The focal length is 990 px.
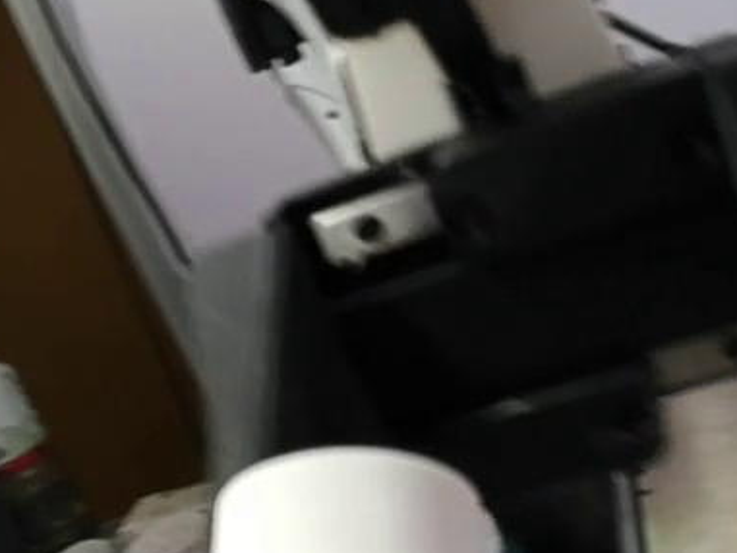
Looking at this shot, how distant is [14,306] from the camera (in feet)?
4.858

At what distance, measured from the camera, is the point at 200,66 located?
729 millimetres

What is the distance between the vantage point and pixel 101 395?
1508mm

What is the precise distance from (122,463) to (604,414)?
4.731 ft

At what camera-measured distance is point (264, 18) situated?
512 millimetres

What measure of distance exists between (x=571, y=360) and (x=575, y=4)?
3.54 inches

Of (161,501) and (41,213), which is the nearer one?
(161,501)

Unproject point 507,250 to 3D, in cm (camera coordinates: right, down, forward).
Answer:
(2.4, -0.4, 16.6)

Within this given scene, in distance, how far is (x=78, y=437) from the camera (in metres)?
1.534

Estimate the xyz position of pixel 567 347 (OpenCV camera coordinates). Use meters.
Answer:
(0.035, 0.012, 0.174)

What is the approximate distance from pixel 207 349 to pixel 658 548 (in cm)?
46.8

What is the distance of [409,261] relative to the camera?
0.182 m

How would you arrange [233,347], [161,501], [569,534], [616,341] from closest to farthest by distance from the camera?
[233,347] → [616,341] → [569,534] → [161,501]

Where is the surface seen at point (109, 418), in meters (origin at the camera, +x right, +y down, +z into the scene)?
(-0.408, 0.224, 1.514)

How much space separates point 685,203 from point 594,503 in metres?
0.440

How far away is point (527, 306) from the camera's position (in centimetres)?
17.2

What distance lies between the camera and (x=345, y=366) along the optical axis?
0.574 feet

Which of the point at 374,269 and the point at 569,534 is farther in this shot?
the point at 569,534

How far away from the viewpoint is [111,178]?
74.6 centimetres

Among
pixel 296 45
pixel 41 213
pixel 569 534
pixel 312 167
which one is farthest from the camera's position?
pixel 41 213

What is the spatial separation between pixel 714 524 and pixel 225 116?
451 mm

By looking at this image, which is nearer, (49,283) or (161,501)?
(161,501)
